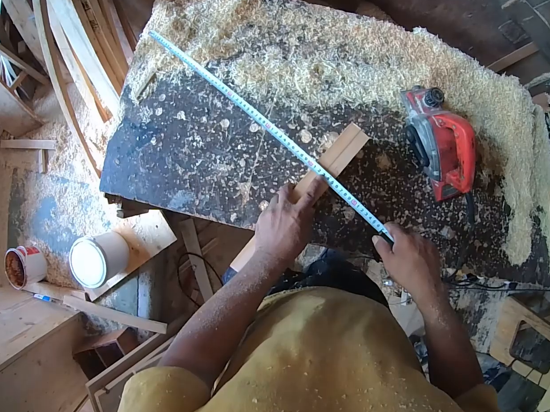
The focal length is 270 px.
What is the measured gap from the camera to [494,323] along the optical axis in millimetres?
1358

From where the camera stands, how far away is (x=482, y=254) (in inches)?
22.04

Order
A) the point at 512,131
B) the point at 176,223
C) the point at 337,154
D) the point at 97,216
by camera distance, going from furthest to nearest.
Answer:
the point at 176,223, the point at 97,216, the point at 512,131, the point at 337,154

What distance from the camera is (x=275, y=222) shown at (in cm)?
42.9

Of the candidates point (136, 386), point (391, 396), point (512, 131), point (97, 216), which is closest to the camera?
point (391, 396)

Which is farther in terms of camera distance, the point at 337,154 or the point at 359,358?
the point at 337,154

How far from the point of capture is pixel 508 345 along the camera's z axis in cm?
116.5

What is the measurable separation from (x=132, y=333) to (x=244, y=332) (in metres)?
0.963

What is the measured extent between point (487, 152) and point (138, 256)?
1.270 m

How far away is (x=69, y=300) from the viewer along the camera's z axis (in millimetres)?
1005

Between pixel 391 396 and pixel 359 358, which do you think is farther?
pixel 359 358

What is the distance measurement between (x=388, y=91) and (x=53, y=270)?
5.225 feet

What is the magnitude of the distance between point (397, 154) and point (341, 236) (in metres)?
0.226

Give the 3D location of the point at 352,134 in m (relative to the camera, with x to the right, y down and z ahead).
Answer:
(0.136, -0.127, 0.458)

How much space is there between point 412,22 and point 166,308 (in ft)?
5.663

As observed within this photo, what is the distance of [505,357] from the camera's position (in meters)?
1.133

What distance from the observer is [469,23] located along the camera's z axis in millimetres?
639

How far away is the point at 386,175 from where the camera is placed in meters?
0.571

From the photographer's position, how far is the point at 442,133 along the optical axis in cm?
47.9

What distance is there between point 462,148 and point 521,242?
1.352 feet

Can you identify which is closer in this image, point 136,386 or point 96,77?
point 136,386

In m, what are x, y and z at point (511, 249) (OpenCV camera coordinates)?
(0.658, 0.117, 0.542)

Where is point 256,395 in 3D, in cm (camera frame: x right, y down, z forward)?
(-1.9, 16.3, 19.5)
